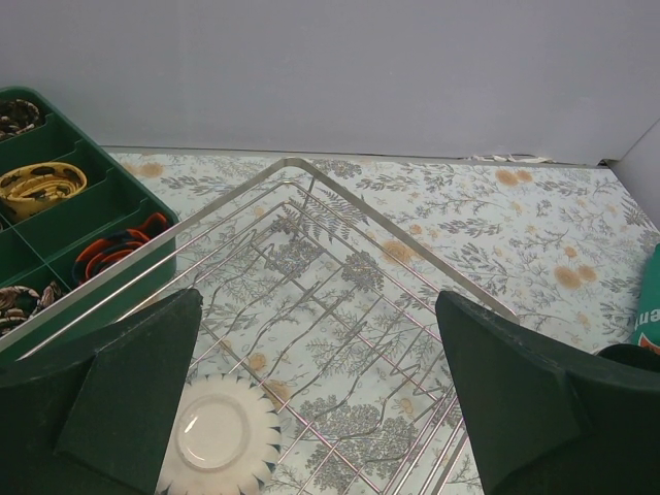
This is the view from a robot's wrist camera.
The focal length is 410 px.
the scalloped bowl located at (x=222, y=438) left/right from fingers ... 74 mm left
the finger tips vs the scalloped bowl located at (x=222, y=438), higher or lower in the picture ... higher
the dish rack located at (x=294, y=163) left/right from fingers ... 32 mm left
